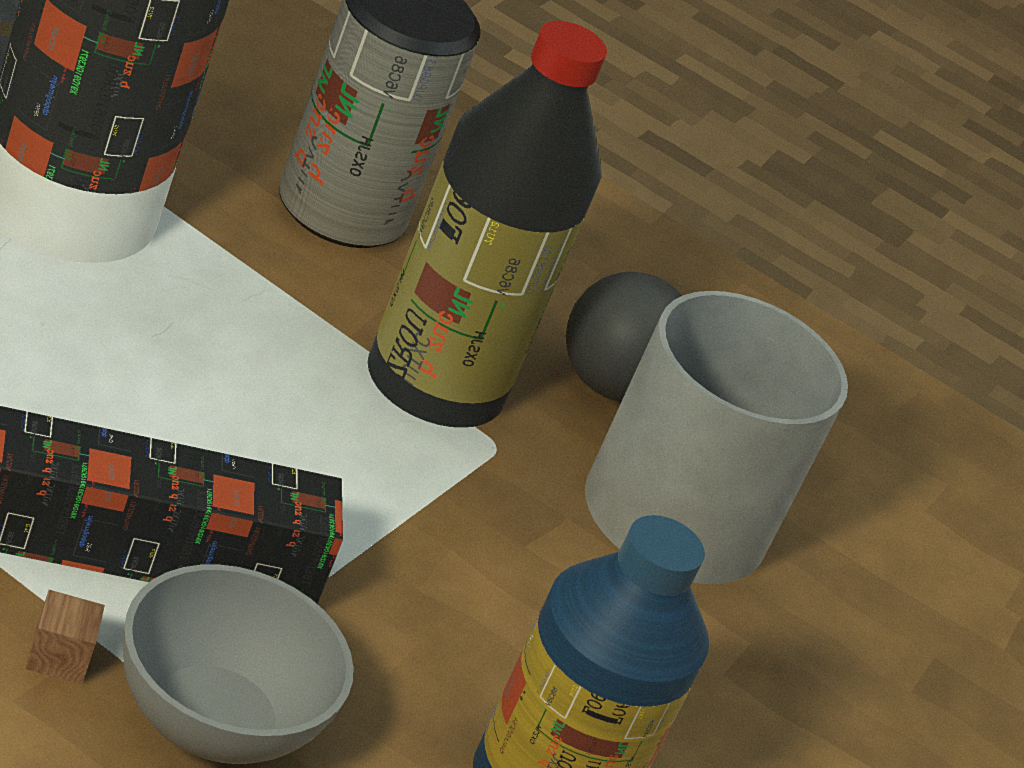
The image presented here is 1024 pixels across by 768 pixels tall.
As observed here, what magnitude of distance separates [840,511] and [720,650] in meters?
0.136

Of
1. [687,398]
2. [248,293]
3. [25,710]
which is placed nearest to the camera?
[25,710]

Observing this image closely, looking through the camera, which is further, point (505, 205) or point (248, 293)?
point (248, 293)

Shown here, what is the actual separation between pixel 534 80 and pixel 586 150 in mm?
39

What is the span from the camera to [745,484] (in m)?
1.260

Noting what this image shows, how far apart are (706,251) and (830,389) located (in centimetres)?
23.2

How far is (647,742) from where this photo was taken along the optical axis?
3.662ft

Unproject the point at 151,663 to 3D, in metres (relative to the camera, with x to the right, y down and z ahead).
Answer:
(-0.140, 0.109, 1.130)

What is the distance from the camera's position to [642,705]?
1.097m

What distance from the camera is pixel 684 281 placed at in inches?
58.19

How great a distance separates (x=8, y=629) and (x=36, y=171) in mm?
252

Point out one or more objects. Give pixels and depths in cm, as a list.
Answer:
- bottle (605, 659): 108.6 cm
- bowl (234, 663): 115.1 cm

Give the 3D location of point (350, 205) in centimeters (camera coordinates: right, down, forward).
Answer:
(-7.7, -8.5, 138.5)

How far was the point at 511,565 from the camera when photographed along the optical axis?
49.73 inches

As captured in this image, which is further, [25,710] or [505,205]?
[505,205]

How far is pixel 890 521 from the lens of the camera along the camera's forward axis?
4.522 ft

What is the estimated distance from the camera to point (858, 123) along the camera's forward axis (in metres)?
3.288

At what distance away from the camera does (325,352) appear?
1335 mm
